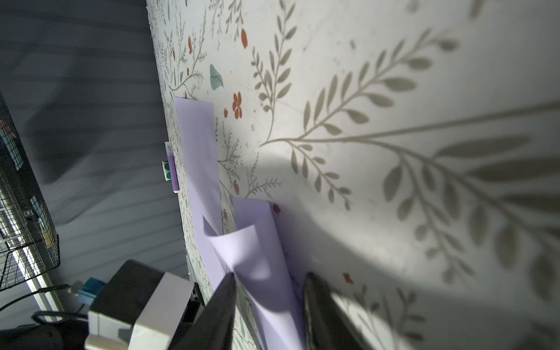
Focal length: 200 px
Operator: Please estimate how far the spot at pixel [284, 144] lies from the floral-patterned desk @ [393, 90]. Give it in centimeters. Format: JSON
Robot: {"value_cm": 5.2}
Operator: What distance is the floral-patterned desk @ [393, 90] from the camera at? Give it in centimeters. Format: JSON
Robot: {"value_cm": 5.1}
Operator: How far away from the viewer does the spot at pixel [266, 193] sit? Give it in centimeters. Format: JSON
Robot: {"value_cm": 12.0}
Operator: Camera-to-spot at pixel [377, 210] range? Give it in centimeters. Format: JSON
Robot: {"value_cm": 6.1}
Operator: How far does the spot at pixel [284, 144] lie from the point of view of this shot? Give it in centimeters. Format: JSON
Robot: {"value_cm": 9.6}
